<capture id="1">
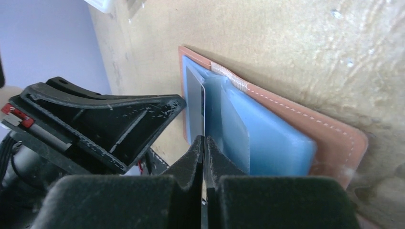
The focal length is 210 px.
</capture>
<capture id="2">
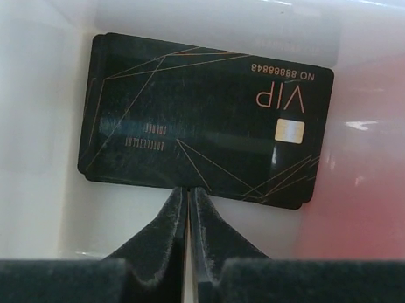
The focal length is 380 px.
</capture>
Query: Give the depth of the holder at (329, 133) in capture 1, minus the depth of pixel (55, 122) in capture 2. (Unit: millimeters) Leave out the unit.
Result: -36
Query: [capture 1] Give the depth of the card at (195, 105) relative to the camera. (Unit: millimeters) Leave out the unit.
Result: 168
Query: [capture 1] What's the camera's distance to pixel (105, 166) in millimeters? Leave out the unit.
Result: 180
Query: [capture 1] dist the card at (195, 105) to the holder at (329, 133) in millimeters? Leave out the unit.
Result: 102
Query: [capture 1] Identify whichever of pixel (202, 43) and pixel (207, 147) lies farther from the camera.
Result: pixel (202, 43)
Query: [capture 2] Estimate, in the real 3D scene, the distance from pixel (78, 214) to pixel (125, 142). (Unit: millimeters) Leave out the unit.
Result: 36
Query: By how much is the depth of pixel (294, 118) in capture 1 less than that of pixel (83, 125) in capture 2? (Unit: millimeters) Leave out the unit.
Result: 42
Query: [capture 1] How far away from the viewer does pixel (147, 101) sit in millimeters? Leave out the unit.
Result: 182
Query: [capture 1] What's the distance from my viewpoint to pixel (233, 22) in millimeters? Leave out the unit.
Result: 126
